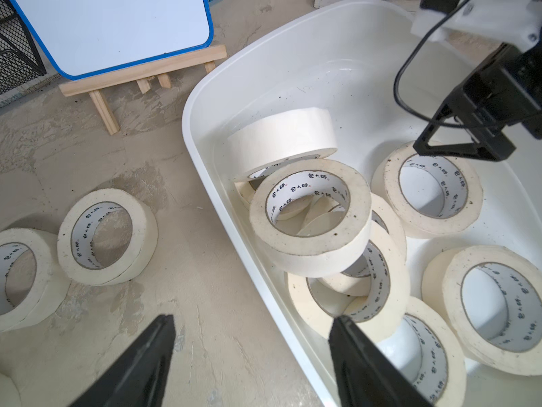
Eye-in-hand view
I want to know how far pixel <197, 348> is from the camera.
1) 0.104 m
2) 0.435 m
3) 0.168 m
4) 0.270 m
4
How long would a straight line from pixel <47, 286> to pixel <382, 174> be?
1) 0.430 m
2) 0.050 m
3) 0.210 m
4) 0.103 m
1
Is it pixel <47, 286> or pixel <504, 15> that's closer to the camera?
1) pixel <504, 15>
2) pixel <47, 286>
1
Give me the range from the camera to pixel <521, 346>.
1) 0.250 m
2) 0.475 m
1
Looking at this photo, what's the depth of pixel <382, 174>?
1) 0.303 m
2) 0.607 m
1
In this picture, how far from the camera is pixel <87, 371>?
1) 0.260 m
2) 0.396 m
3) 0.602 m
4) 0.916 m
1
